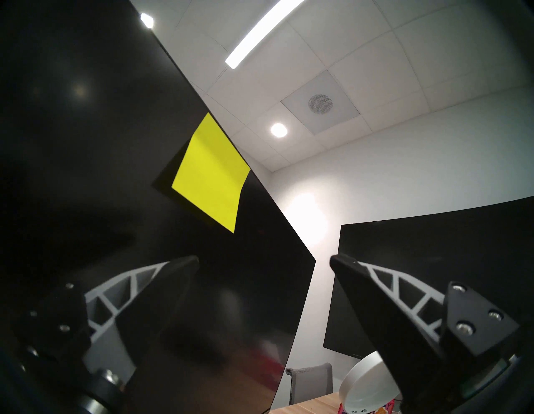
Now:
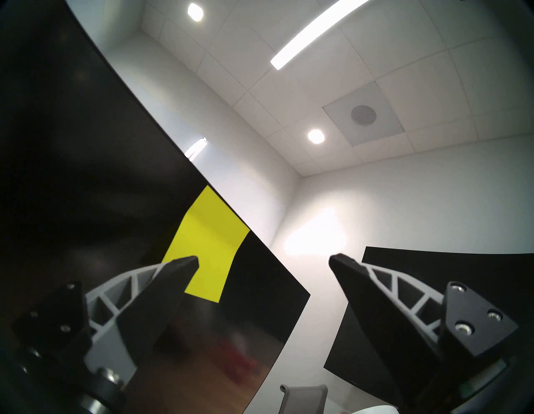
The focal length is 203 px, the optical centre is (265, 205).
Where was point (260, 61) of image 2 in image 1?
[215, 62]
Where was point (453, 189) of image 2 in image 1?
[413, 159]
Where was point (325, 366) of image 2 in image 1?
[325, 346]
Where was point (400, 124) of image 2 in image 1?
[355, 107]
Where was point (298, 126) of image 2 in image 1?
[260, 122]
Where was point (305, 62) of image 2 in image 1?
[259, 59]
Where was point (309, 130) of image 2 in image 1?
[271, 125]
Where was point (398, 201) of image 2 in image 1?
[363, 179]
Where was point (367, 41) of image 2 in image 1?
[315, 32]
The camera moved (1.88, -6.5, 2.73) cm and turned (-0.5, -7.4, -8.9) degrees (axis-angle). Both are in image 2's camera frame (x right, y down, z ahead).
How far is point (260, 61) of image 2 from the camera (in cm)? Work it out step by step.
Same point in image 1: (215, 62)
Lens distortion: too large to triangulate
Depth by eye: about 185.1 cm
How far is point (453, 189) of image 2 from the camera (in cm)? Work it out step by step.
Same point in image 1: (413, 159)
Lens distortion: too large to triangulate
Depth by eye: about 137.1 cm
